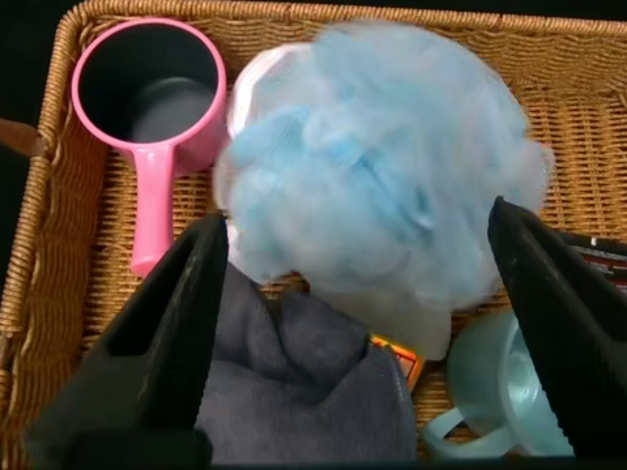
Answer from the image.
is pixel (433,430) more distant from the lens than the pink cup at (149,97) No
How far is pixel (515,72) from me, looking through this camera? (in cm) 29.8cm
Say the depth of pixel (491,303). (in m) 0.263m
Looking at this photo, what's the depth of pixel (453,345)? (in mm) 245mm
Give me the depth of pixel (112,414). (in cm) 6.4cm
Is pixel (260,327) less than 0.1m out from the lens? No
